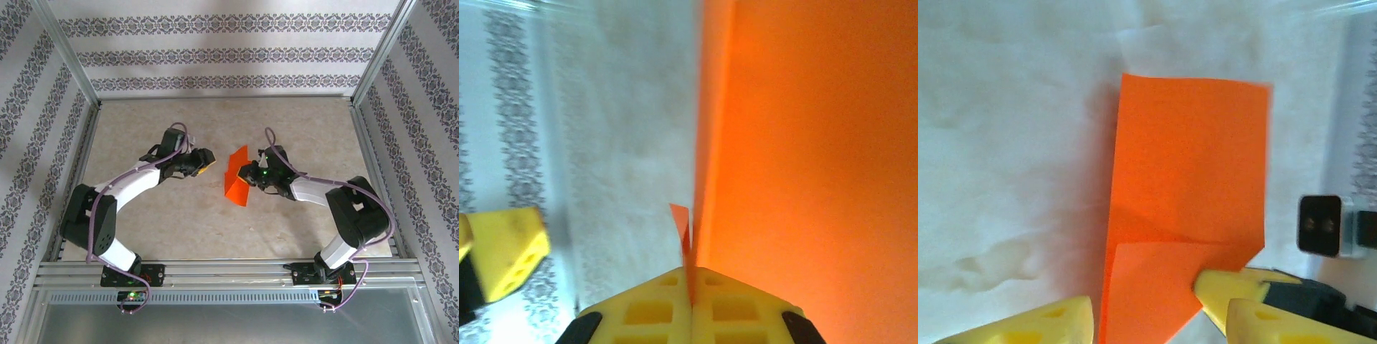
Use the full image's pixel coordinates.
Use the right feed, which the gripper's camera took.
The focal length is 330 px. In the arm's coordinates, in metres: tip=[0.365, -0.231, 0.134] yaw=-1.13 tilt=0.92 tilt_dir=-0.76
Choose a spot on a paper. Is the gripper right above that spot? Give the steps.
Paper: pixel (1189, 174)
Where the gripper would land: (980, 234)
Offset right in the picture ≈ 0.102 m
Offset up in the picture ≈ 0.027 m
Picture right, in the arm's axes = (cos(yaw), sin(yaw)) = (cos(-1.13), sin(-1.13)) = (0.427, -0.904)
Picture up, in the arm's axes = (-sin(yaw), cos(yaw)) = (0.904, 0.427)
Move = offset right · picture right + offset up · picture up = 0.102 · (0.427, -0.904) + 0.027 · (0.904, 0.427) = (0.068, -0.081) m
New position = tip + move = (0.365, -0.231) + (0.068, -0.081) = (0.433, -0.312) m
Distance to move = √(0.068² + (-0.081)²) = 0.106 m
Lined up (within 0.02 m)? 0.106 ≥ 0.02, so no
